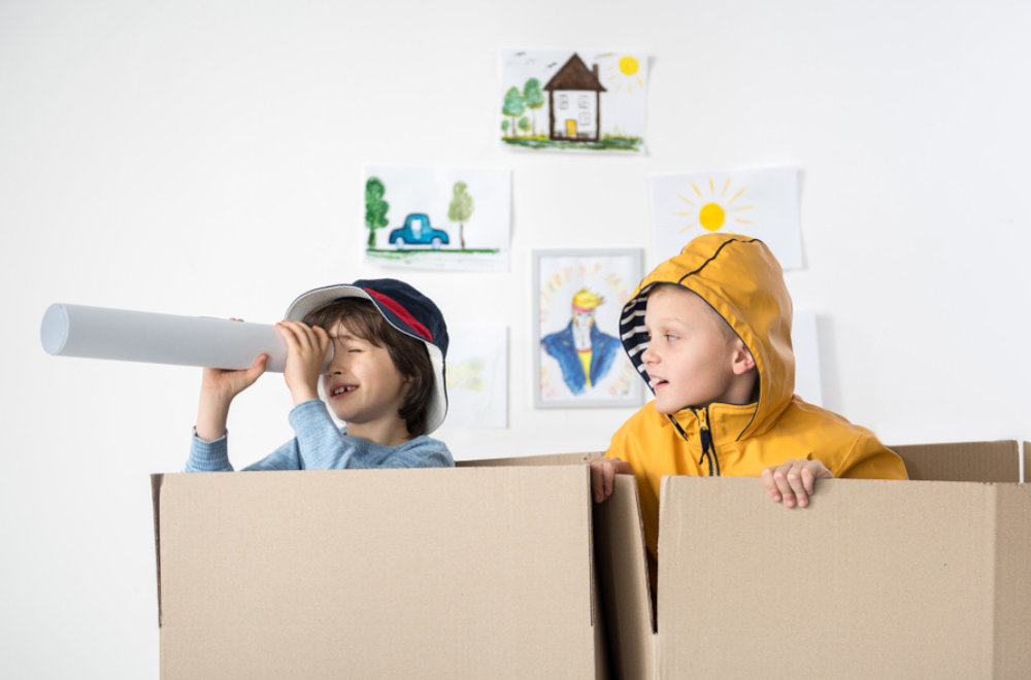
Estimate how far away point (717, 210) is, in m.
1.702
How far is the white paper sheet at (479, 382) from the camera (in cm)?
167.5
